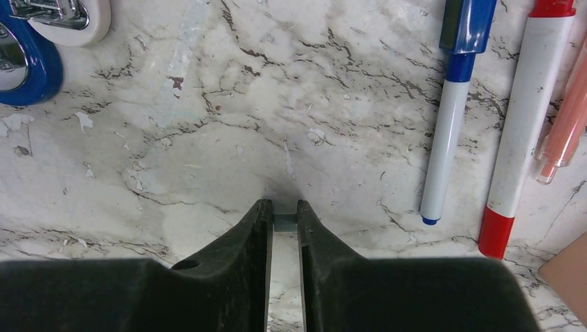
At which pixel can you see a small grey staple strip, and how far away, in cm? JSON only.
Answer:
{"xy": [284, 221], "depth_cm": 15.6}

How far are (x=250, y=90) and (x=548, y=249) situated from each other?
0.603ft

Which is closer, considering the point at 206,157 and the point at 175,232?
the point at 206,157

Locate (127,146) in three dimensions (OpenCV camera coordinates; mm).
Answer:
(-77, -10, 136)

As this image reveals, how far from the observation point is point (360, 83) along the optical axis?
0.121 meters

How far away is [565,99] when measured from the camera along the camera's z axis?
0.390ft

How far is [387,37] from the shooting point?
0.113m

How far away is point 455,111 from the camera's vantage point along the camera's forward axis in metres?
0.117

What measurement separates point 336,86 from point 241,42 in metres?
0.041

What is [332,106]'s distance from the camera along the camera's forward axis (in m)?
0.126

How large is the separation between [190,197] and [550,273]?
0.204 meters

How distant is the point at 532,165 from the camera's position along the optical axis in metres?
0.139

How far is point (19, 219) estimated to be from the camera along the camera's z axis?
0.519 ft

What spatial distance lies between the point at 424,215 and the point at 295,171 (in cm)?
6.6

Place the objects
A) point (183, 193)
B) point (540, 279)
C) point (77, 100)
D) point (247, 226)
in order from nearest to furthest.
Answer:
point (247, 226) → point (77, 100) → point (183, 193) → point (540, 279)

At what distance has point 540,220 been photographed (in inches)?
6.16

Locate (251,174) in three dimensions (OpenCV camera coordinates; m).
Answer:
(-0.021, 0.003, 0.143)

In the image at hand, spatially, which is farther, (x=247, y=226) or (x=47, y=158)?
(x=47, y=158)
